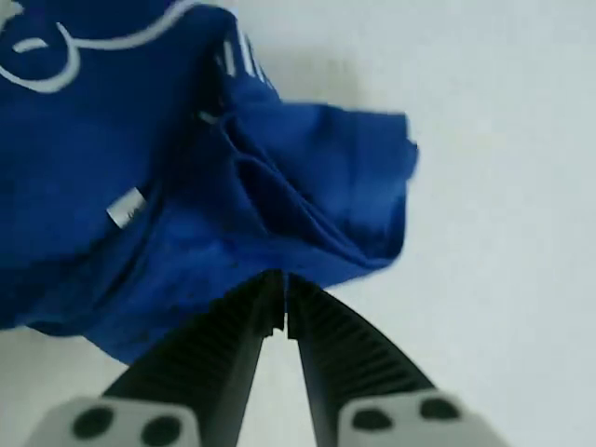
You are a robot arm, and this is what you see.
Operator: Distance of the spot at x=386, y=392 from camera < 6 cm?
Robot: no
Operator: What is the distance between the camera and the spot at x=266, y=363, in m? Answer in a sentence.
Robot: Measured from the camera, the spot at x=266, y=363 is 0.195 m away.
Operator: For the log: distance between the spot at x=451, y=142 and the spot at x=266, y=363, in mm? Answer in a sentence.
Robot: The actual distance between the spot at x=451, y=142 and the spot at x=266, y=363 is close to 131 mm.
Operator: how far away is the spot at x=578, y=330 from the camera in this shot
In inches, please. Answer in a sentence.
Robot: The camera is separated from the spot at x=578, y=330 by 8.3 in.
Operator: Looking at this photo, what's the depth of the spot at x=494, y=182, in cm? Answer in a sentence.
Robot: Seen from the camera, the spot at x=494, y=182 lies at a depth of 19.2 cm.
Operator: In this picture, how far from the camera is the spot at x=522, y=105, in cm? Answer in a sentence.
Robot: The spot at x=522, y=105 is at a depth of 18.7 cm.
